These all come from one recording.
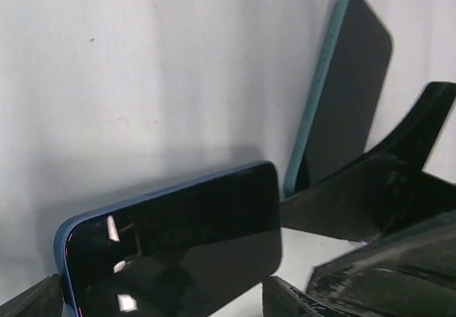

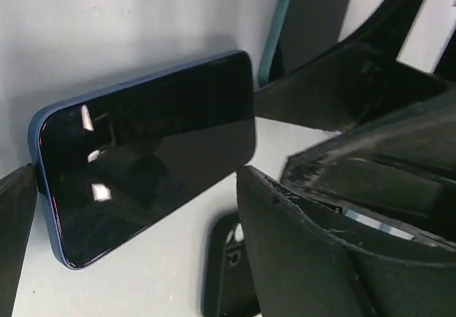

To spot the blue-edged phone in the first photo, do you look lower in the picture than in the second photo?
yes
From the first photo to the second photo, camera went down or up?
down
